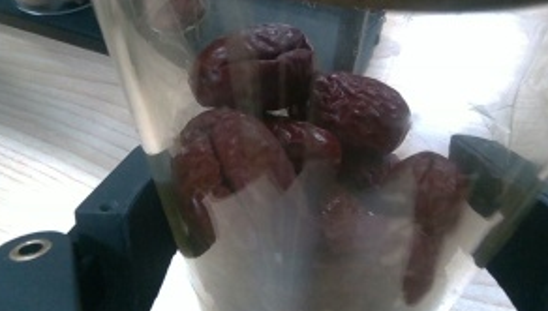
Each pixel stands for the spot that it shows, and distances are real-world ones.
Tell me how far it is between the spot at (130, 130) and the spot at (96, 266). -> 5.4 in
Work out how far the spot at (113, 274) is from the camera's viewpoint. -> 2.8 in
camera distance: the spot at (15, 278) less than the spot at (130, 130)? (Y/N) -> Y
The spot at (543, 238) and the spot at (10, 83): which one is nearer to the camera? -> the spot at (543, 238)
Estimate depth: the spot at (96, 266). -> 2.7 in
